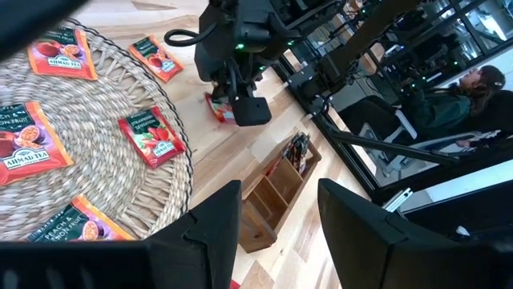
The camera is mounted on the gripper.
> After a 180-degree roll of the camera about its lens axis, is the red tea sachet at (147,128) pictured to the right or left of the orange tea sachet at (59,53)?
left
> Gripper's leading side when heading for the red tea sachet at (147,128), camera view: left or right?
left
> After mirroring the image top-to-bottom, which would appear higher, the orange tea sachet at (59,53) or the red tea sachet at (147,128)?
the red tea sachet
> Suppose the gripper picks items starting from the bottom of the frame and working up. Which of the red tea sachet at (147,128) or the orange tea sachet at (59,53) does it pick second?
the orange tea sachet
